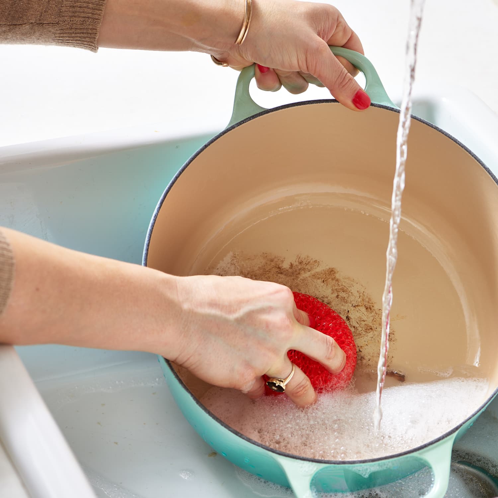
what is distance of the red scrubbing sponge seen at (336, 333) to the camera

24.2 inches

